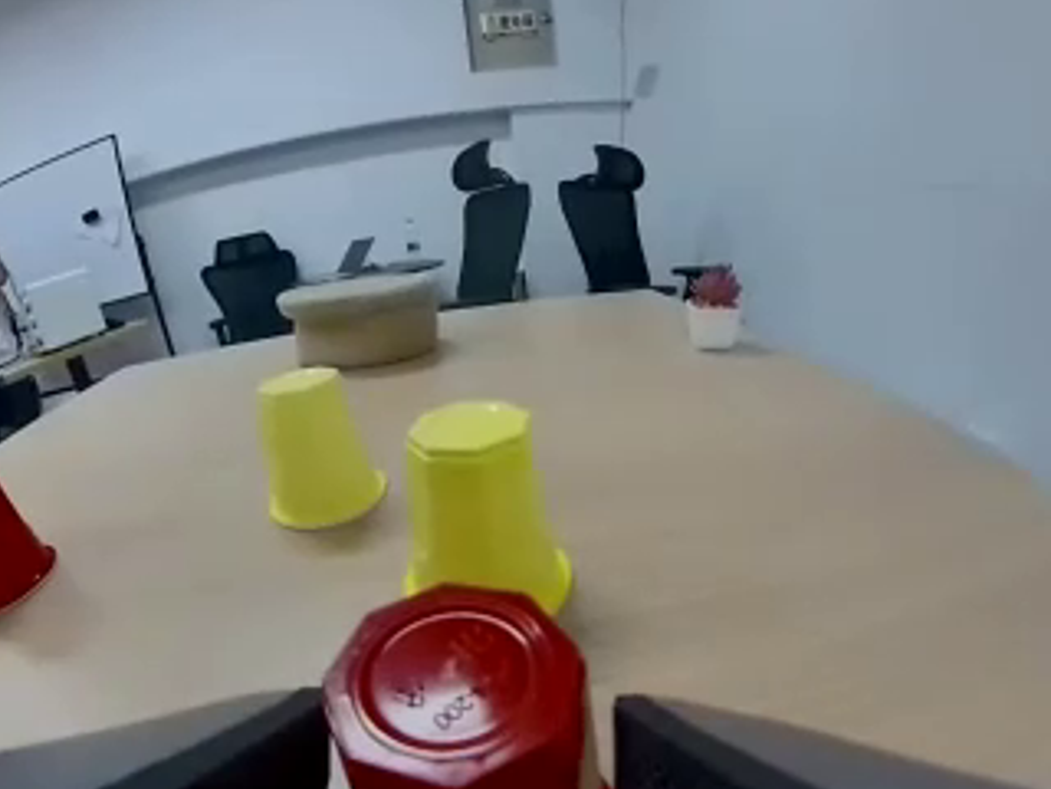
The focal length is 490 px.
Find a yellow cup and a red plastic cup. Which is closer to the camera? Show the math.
Yellow cup: at (477, 524), depth ≈ 17.3 cm
Red plastic cup: at (458, 711), depth ≈ 7.4 cm
Depths: 7.4 < 17.3
Answer: red plastic cup
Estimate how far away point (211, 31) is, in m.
1.97
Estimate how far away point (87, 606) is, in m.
0.23
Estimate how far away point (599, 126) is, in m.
2.36
